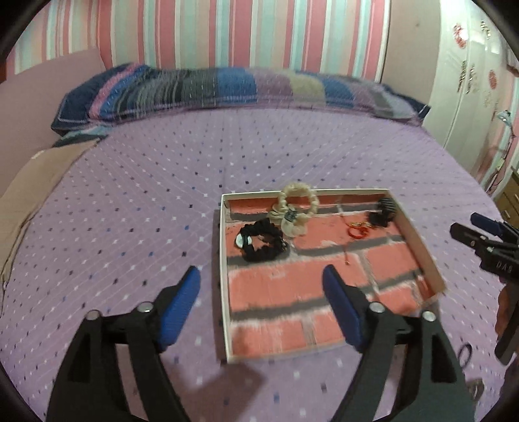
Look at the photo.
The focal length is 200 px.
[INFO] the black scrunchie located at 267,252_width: 5.9 cm
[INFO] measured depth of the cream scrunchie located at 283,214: 31.0 cm
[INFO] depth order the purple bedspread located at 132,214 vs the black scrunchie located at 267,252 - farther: the purple bedspread
